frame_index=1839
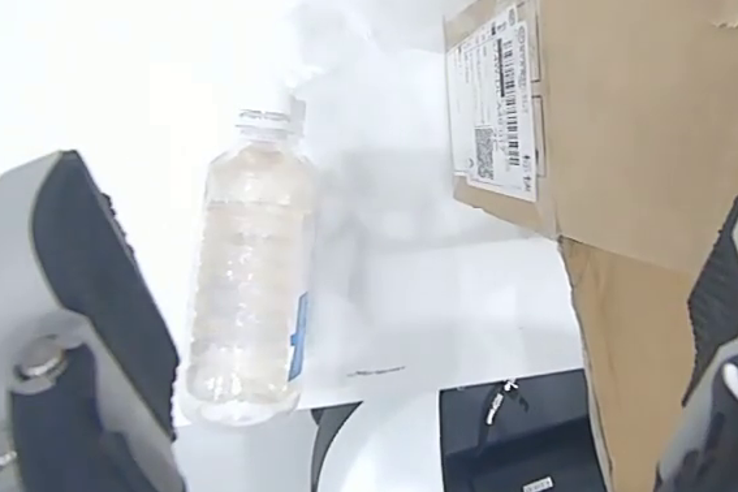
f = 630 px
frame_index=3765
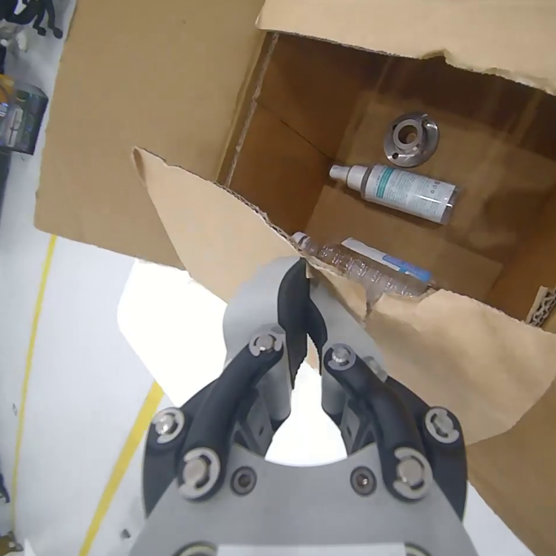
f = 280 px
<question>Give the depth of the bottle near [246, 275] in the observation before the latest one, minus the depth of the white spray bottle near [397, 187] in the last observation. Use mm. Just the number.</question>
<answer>50</answer>
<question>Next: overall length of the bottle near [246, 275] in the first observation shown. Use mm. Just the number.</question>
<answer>168</answer>
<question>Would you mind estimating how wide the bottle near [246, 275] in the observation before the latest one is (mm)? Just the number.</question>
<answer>60</answer>
